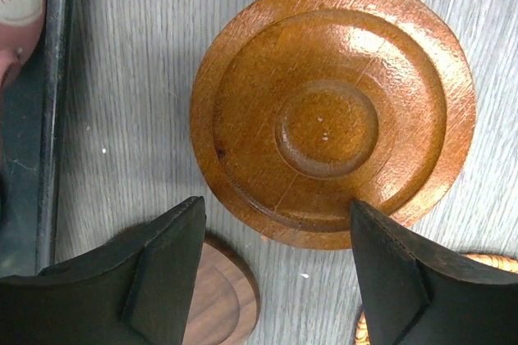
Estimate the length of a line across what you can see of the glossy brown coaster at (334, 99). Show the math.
Physical size ≈ 10.7 cm
Opposite edges: (197, 161), (466, 61)
Size in the image = √((466 - 197)² + (161 - 61)²) = 287 px
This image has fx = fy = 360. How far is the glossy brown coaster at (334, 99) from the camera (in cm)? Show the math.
Distance from the camera = focal length · physical size / size in the image = 360 · 10.7 / 287 = 13.4 cm
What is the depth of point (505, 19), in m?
0.127
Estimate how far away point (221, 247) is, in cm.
17.2
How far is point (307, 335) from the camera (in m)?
0.195
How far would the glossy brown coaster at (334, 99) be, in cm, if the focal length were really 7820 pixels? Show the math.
Distance from the camera = focal length · physical size / size in the image = 7820 · 10.7 / 287 = 291.5 cm
